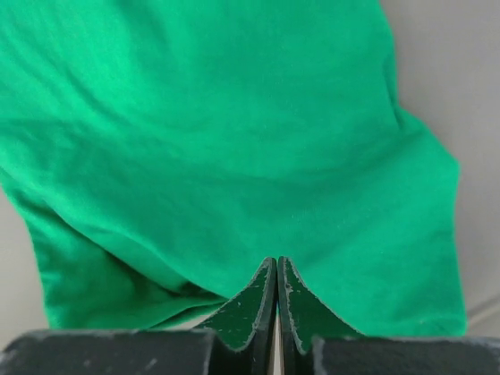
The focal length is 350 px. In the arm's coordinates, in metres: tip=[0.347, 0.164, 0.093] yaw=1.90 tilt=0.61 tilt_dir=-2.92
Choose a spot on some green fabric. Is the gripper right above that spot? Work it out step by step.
Green fabric: pixel (188, 140)
Going straight down, the gripper lands at: (270, 217)
Error right in the image ~ -0.048 m
Error up in the image ~ 0.047 m
Image right, in the arm's axes = (cos(yaw), sin(yaw)) = (cos(1.90), sin(1.90)) = (-0.323, 0.946)
Image up, in the arm's axes = (-sin(yaw), cos(yaw)) = (-0.946, -0.323)
Move = error right * image right + error up * image up = -0.048 * (-0.323, 0.946) + 0.047 * (-0.946, -0.323) = (-0.029, -0.061) m
Goal = tip + move = (0.347, 0.164) + (-0.029, -0.061) = (0.318, 0.103) m
Distance to move = sqrt((-0.029)**2 + (-0.061)**2) = 0.068 m
Lined up (within 0.02 m)? 0.068 >= 0.02, so no
